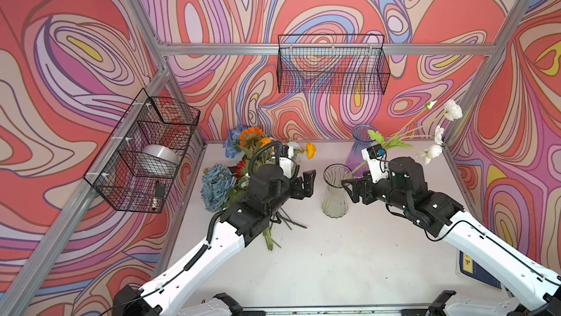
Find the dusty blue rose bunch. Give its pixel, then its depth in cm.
(217, 183), 90.9 cm
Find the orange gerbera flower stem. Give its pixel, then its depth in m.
(248, 136), 0.995 m
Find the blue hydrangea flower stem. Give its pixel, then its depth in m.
(231, 144), 1.126 m
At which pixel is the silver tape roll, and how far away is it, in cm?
(156, 159), 70.8 cm
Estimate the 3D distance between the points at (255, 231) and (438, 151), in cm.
49.7
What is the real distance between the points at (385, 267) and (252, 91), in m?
0.850
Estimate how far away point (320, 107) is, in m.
1.151
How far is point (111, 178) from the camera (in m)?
0.670
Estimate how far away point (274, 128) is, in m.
1.231
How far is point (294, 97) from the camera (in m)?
1.107
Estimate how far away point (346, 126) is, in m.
1.234
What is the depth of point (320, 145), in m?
1.279
